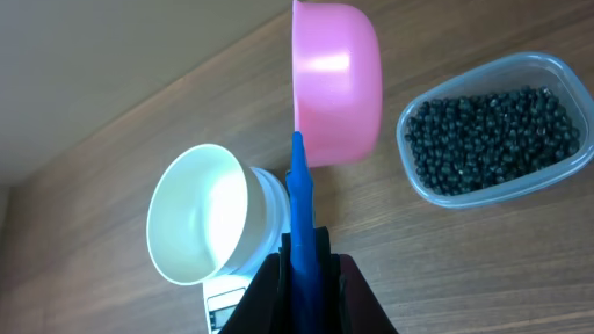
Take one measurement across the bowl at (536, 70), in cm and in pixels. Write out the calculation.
Physical size ≈ 12.0 cm
Edges: (475, 69), (522, 194)
Apparent size = √((522 - 475)² + (194 - 69)²) = 134 px
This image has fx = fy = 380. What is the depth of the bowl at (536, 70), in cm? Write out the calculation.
Depth = focal length × physical size / apparent size = 380 × 12.0 / 134 = 34.0 cm
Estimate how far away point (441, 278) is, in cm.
38.1
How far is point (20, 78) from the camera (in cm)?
65.0
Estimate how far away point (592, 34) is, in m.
0.379
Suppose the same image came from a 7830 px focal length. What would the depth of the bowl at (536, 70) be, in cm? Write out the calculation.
Depth = focal length × physical size / apparent size = 7830 × 12.0 / 134 = 701.2 cm
